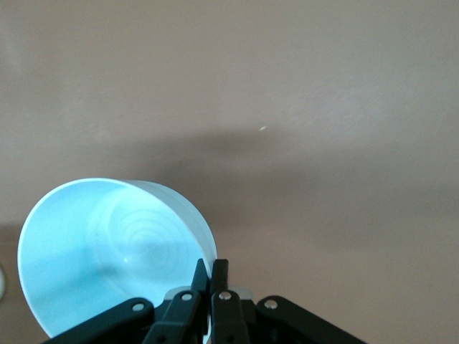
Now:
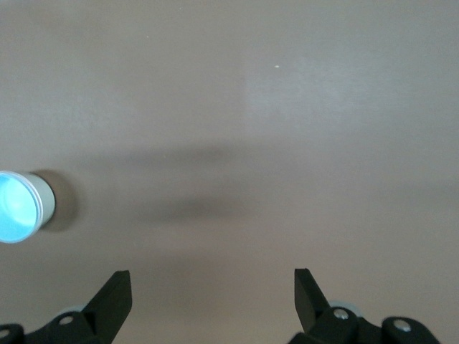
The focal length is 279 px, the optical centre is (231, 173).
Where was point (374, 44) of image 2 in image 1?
[386, 103]
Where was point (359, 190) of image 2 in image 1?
[368, 287]
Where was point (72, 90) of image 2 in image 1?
[18, 154]
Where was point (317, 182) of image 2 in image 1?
[313, 274]
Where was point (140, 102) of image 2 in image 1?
[95, 169]
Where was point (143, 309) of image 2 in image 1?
out of view
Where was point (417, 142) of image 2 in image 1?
[447, 230]
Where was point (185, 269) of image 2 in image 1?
out of view
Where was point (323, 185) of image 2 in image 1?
[321, 278]
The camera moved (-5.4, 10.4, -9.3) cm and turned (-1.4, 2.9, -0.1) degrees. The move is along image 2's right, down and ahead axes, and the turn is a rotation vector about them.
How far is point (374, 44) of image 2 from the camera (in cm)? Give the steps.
Same point in image 1: (386, 103)
Lens distortion: small
Corrected for the turn = (386, 103) rotated by (1.4, -2.9, 0.1) degrees = (369, 98)
Disparity in y = 98 - 44 = 54 px
Pixels from centre = 98 - 173 = -75 px
Depth = (focal length * move down - pixels from centre * move ahead) / disparity = (279 * 10.4 - (-75) * (-9.3)) / 54 = (2901.6 - 697.5) / 54 = 2204.1 / 54 = 40.8 cm
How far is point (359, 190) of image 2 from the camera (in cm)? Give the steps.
Same point in image 1: (368, 287)
Lens distortion: small
Corrected for the turn = (368, 287) rotated by (1.4, -2.9, 0.1) degrees = (350, 277)
Disparity in y = 277 - 190 = 87 px
Pixels from centre = 277 - 173 = 104 px
Depth = (focal length * move down - pixels from centre * move ahead) / disparity = (279 * 10.4 - 104 * (-9.3)) / 87 = (2901.6 - (-967.2)) / 87 = 3868.8 / 87 = 44.5 cm
